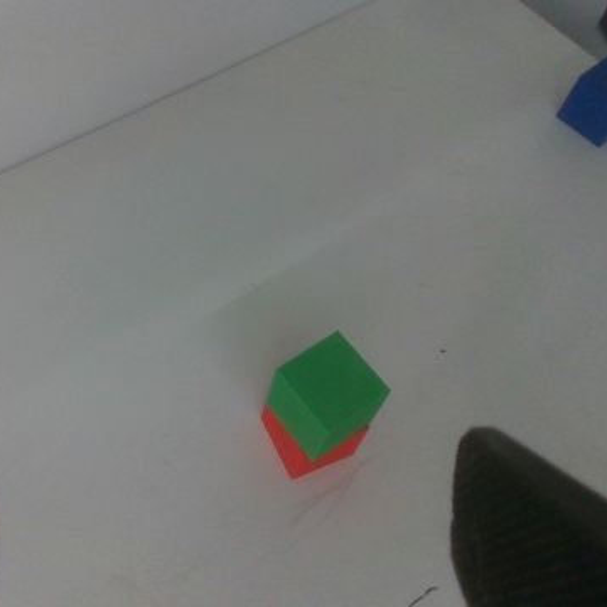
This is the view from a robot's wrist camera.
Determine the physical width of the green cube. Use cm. 6.8
